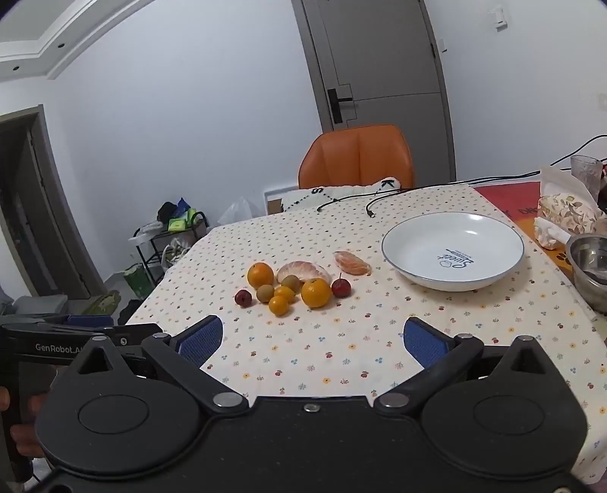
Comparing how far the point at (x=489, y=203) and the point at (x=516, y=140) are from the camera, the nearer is the point at (x=489, y=203).
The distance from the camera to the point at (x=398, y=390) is 0.06 metres.
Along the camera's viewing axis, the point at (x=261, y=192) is 1.96 metres out.
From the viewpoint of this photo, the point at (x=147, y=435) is 0.04 metres away.
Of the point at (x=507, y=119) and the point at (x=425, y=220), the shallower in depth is the point at (x=425, y=220).
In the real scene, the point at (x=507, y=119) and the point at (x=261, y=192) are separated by 1.60 metres, point to point.
